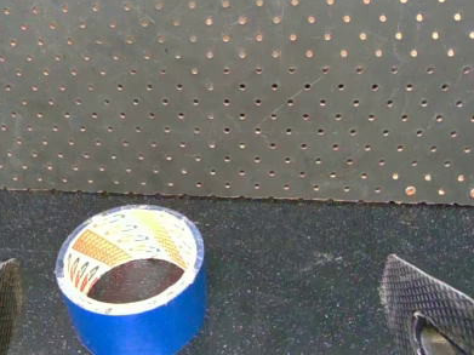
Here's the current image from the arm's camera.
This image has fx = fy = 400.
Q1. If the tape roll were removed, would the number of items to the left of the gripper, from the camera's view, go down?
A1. Yes

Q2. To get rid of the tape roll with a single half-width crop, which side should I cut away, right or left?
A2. Left

